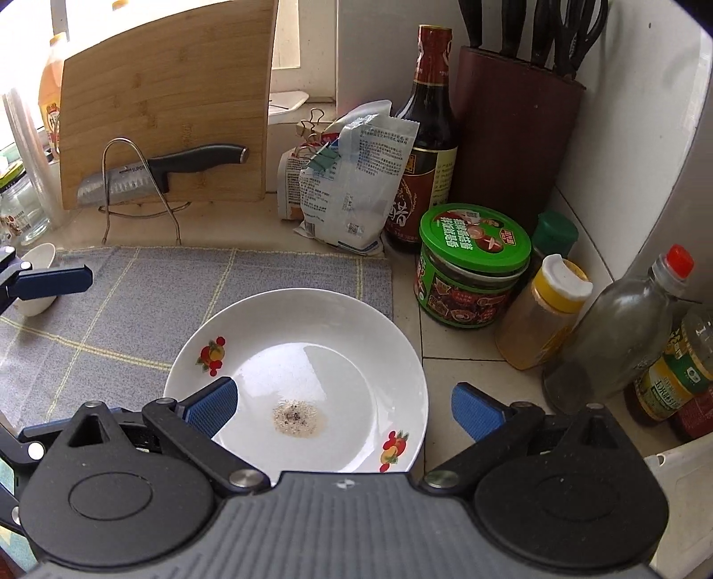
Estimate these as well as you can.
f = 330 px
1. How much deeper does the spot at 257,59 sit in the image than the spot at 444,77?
0.041 m.
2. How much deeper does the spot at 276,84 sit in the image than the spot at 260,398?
0.179 m.
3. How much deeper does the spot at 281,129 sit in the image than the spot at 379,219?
0.054 m.
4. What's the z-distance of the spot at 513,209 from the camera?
0.300 m.
